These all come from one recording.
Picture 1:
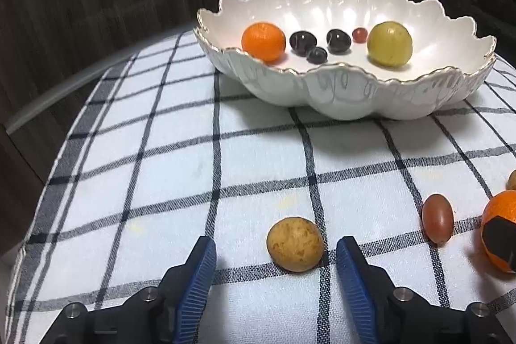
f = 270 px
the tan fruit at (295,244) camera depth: 0.118 metres
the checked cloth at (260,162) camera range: 0.181 metres
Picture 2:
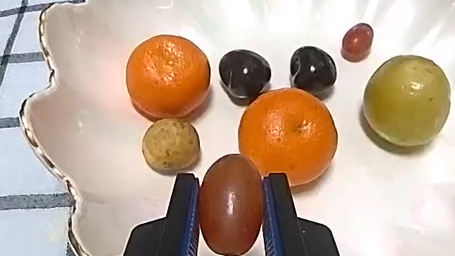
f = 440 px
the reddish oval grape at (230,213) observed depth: 0.111 metres
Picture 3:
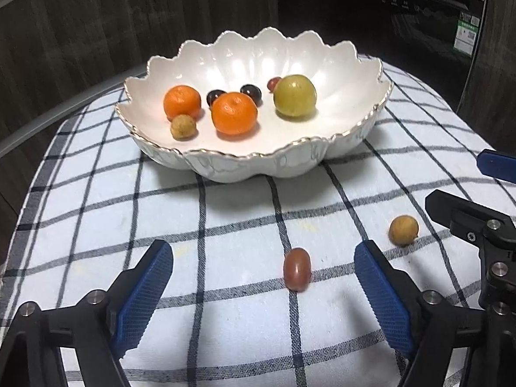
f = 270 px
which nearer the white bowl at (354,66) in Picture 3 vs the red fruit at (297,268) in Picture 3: The red fruit
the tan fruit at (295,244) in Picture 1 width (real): 0.026 metres
